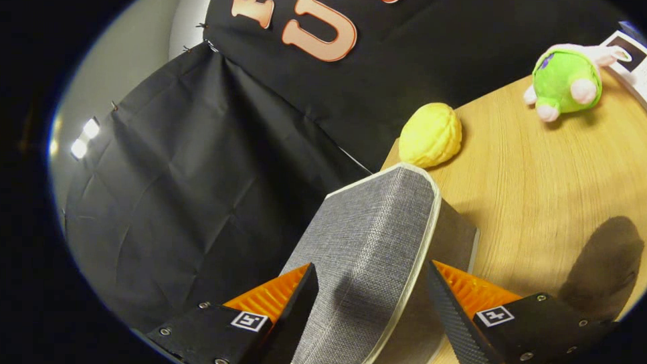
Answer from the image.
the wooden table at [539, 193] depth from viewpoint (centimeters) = 18.6
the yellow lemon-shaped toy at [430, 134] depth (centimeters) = 39.7
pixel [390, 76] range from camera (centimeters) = 64.1
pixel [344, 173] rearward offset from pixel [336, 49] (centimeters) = 32.5
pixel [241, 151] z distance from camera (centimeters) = 89.2
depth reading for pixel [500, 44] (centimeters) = 30.5
